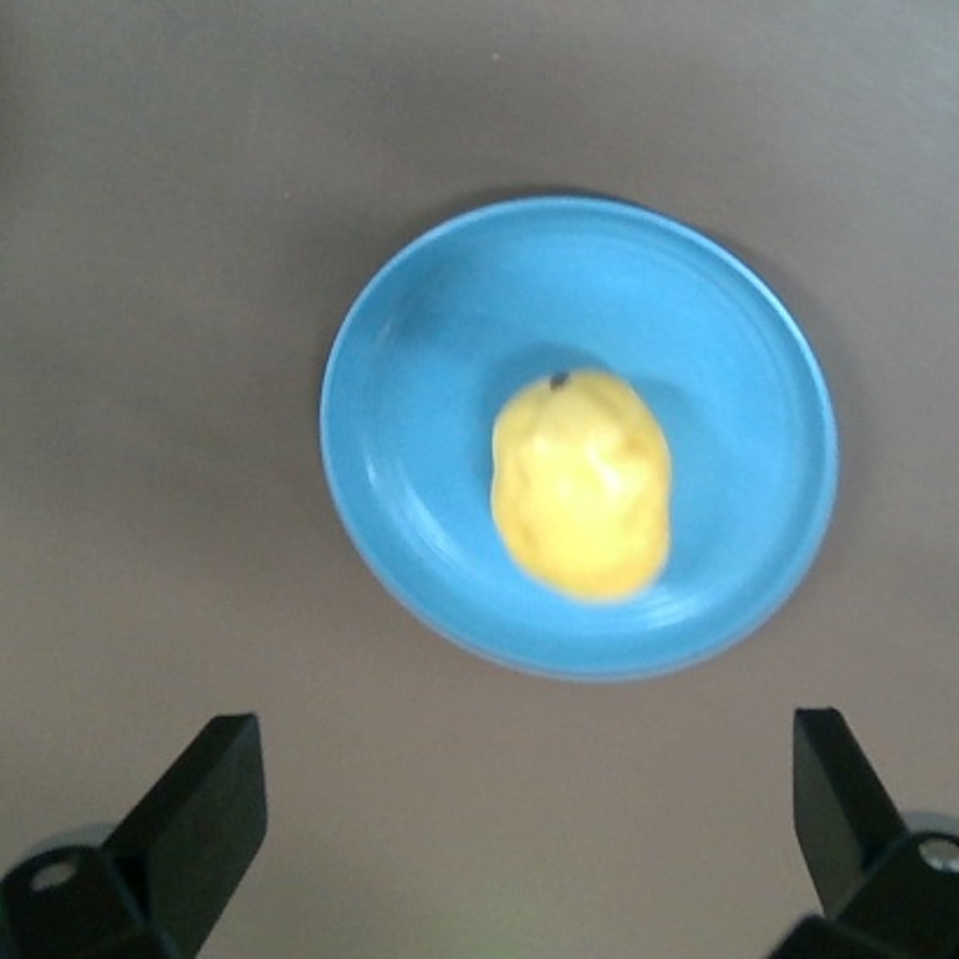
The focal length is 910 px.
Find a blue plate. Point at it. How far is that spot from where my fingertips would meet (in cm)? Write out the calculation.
Where the fingertips would meet: pixel (529, 731), depth ≈ 16.4 cm
Blue plate: pixel (519, 292), depth ≈ 33.6 cm
Forward = object depth - fingertip depth = 33.6 - 16.4 = 17.2 cm
Right of the fingertips ≈ -1.5 cm
Down from the fingertips ≈ -10.1 cm
Total distance = √(forward² + right² + down²) = √(17.2² + (-1.5)² + (-10.1)²) = 20.0 cm
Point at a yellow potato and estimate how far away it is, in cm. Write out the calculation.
Position in the image: (579, 493)
Opposite edges: (494, 483), (669, 489)
Apparent size = √((669 - 494)² + (489 - 483)²) = 175 px
Physical size ≈ 6.2 cm
Depth = focal length · physical size / apparent size = 910 · 6.2 / 175 = 32.2 cm
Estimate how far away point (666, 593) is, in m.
0.37
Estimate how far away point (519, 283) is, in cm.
33.4
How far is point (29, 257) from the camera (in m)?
0.38
